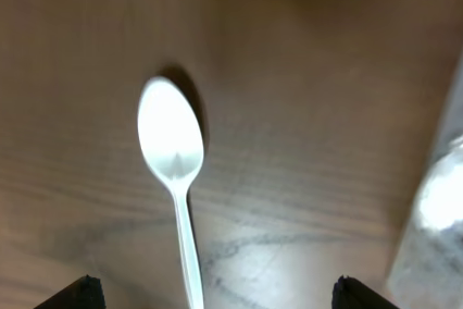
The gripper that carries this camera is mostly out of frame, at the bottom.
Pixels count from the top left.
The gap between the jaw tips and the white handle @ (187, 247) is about fourteen centimetres.
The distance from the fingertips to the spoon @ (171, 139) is thirteen centimetres.
